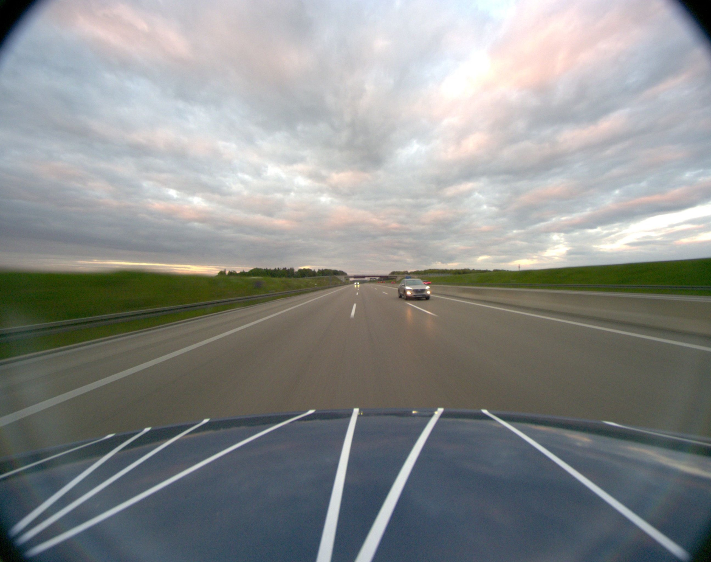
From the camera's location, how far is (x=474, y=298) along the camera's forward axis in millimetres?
17484

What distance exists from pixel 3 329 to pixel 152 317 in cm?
346

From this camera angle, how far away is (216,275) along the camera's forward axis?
71.2 ft

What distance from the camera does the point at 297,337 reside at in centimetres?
761

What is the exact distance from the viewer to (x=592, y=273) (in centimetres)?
3419

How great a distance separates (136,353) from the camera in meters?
6.40

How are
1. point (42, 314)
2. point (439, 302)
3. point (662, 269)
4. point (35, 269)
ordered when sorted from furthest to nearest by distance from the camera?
point (662, 269) → point (439, 302) → point (35, 269) → point (42, 314)

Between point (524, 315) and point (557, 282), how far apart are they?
3647 cm

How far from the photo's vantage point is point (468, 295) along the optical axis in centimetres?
1858

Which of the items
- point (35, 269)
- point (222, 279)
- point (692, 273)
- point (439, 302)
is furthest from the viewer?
point (692, 273)

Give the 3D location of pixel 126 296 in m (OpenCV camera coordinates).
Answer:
(-11.02, 0.59, 11.94)

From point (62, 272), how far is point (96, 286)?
3.87 feet

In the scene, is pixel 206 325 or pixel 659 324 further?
pixel 206 325

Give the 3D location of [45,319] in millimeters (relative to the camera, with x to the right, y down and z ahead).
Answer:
(-10518, 1191, 8434)

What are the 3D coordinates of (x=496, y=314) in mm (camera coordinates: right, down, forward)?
(6052, 1348, 10855)

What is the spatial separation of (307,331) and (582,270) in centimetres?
4459

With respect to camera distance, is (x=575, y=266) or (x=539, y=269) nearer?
(x=575, y=266)

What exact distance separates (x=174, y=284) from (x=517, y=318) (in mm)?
18673

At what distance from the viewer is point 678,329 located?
6274 mm

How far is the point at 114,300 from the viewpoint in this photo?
1130cm

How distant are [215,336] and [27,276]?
8.00m

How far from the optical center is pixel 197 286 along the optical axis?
17.2 m

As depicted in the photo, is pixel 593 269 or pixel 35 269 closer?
pixel 35 269
